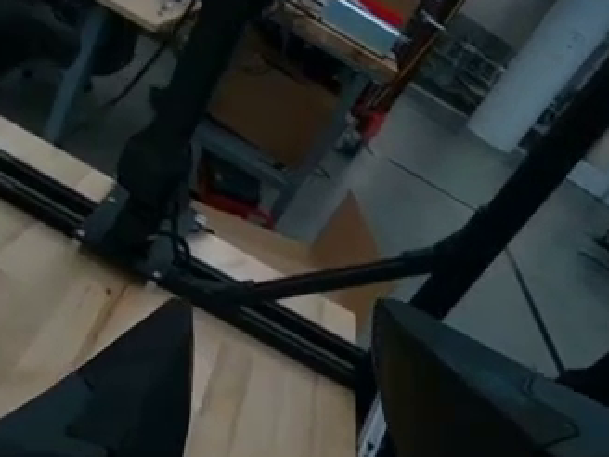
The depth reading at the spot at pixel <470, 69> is 5.91 m.
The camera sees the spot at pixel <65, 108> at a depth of 2.58 m.
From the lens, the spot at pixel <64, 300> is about 0.66 m away.
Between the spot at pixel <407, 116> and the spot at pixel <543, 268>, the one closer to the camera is the spot at pixel <543, 268>.
